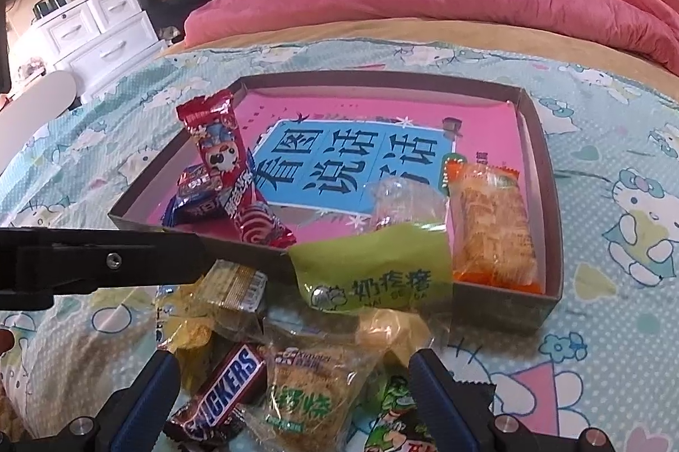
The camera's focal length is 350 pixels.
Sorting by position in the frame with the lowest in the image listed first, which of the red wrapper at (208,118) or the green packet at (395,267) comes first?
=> The green packet
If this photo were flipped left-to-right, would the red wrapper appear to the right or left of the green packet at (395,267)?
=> Right
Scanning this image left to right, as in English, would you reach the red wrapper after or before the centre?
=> Before
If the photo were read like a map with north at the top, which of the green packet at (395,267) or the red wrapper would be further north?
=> The red wrapper
